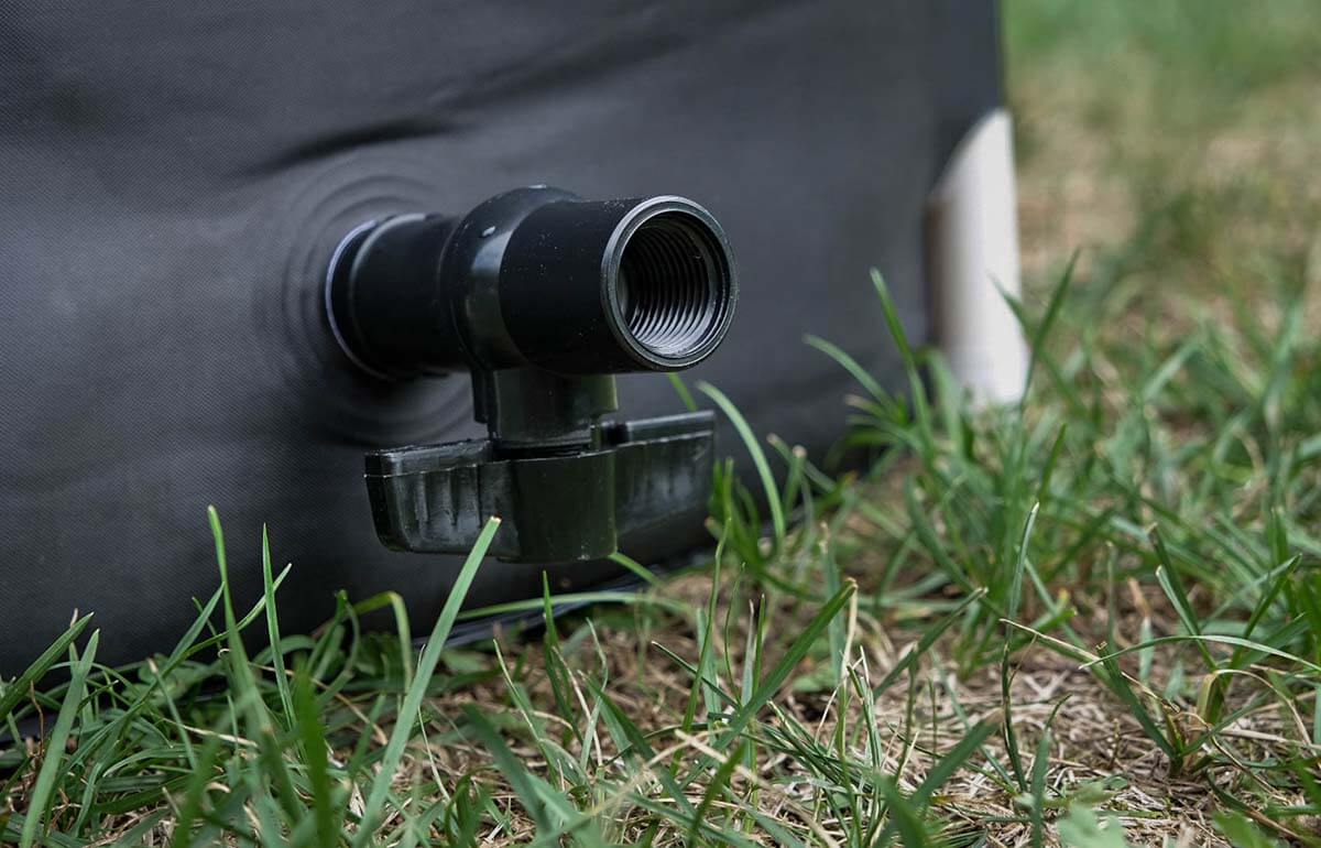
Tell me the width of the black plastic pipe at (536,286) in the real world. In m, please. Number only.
0.032
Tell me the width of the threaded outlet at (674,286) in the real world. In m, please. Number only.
0.027
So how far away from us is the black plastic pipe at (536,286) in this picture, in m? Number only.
0.324
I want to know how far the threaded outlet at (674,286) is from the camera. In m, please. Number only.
0.333
